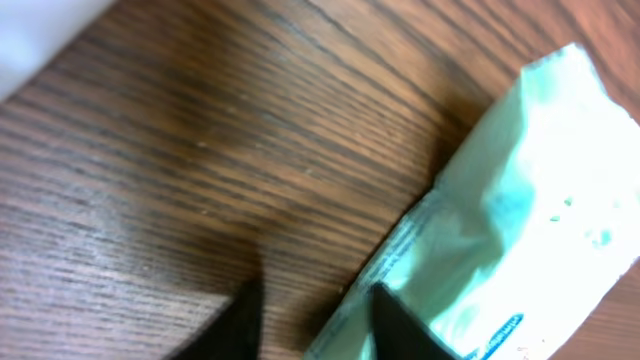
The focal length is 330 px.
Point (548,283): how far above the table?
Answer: It's 1.1in up.
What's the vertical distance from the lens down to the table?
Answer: It's 3.1in up.
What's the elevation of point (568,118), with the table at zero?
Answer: Its height is 1.0in.
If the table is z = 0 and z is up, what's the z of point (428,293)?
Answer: Its height is 0.9in.
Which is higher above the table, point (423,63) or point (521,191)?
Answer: Point (521,191) is higher.
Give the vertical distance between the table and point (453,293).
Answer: Its height is 1.1in.
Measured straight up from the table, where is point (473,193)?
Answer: Its height is 0.7in.
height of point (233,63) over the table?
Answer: Its height is 0.0in.
